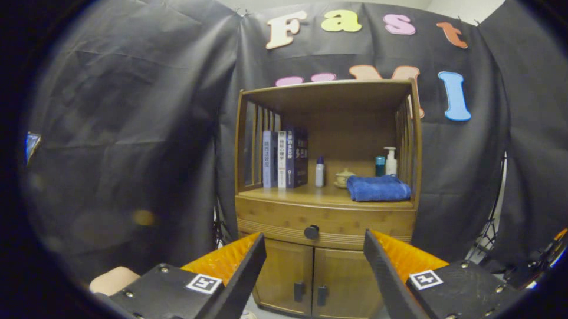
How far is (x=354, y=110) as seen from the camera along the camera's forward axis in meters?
0.78

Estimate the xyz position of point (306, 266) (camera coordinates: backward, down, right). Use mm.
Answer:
(-512, 384, 56)

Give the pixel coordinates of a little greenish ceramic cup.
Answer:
(343, 178)

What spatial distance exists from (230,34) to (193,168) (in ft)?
3.16

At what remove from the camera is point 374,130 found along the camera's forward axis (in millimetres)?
769

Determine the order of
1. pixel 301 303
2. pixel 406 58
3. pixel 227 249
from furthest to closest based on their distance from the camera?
1. pixel 406 58
2. pixel 301 303
3. pixel 227 249

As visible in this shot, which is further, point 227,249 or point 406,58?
point 406,58

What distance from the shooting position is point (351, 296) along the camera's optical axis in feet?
1.48

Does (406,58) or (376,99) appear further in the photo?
(406,58)

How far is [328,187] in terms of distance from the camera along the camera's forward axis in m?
0.75

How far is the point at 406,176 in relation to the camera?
519mm

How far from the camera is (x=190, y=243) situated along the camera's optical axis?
762mm

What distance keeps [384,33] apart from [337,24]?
0.29 meters

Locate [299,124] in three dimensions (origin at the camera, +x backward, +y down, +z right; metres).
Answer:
(-0.909, -0.193, 0.073)

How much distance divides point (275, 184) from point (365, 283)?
54.4 centimetres

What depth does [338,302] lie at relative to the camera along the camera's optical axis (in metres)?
0.47

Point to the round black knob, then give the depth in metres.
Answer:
[311,231], 0.475 metres

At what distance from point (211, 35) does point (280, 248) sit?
123.7 centimetres

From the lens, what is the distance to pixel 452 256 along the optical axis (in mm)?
621

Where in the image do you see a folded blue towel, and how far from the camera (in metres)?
[378, 188], 0.483 metres

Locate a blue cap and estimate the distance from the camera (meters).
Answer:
[320,161], 0.771 meters

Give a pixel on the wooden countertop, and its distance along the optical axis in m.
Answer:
(287, 194), 0.625 m

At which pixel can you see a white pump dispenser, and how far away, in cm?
(390, 160), 65.8 cm
